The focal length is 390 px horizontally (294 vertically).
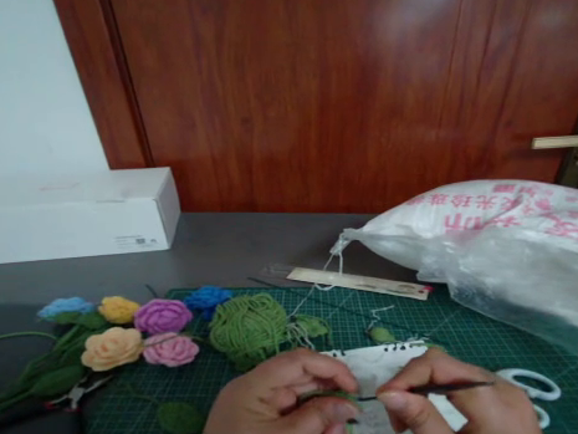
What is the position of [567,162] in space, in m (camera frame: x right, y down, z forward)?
(0.558, -0.143, 0.762)

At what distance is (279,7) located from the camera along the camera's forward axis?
2.240 ft

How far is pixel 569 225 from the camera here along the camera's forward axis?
1.269 ft

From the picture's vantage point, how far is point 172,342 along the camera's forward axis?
406 millimetres

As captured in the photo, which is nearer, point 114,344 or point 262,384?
point 262,384

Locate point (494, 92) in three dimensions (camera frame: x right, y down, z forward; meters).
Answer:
(0.378, -0.301, 0.719)

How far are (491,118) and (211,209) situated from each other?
631 mm

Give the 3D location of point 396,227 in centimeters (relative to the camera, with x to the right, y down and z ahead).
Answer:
(12.9, 1.8, 46.3)

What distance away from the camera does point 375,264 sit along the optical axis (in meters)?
0.565

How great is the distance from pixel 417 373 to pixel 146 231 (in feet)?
1.866

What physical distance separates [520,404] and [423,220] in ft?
1.027

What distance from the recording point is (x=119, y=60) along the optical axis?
75.5 cm

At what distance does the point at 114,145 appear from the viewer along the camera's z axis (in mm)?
836

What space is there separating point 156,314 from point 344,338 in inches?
8.31

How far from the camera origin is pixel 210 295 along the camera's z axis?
0.492 metres

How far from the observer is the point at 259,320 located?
0.390 meters

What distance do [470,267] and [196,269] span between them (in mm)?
428

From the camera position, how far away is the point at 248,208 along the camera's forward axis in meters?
0.904

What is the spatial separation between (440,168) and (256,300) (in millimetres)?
571
